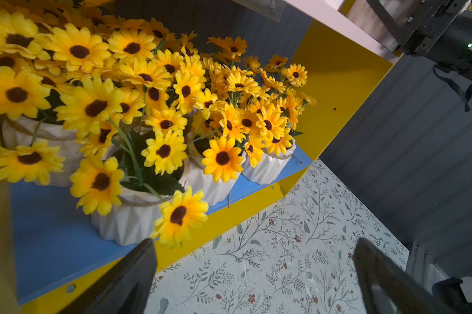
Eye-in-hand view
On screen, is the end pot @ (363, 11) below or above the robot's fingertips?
Above

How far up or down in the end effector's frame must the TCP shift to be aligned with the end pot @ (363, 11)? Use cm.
Up by 10.4 centimeters

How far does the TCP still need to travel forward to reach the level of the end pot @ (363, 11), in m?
0.277 meters

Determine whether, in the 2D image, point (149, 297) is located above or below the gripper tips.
Below

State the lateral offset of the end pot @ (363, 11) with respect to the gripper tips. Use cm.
Right by 16.0 centimeters

